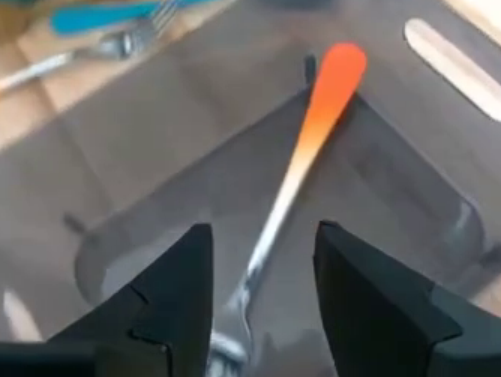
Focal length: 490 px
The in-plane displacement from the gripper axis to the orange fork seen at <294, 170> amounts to 0.023 m right and 0.032 m down.
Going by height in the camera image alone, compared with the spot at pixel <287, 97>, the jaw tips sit lower.
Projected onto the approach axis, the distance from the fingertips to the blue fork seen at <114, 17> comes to 0.228 m.
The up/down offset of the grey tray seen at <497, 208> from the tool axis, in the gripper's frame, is 0.048 m down.
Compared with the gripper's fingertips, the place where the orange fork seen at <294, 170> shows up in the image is higher.
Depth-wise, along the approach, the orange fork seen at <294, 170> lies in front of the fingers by 0.119 m.
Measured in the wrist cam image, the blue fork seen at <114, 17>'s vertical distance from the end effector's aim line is 0.029 m up.
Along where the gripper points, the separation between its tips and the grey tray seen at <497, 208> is 0.111 m.
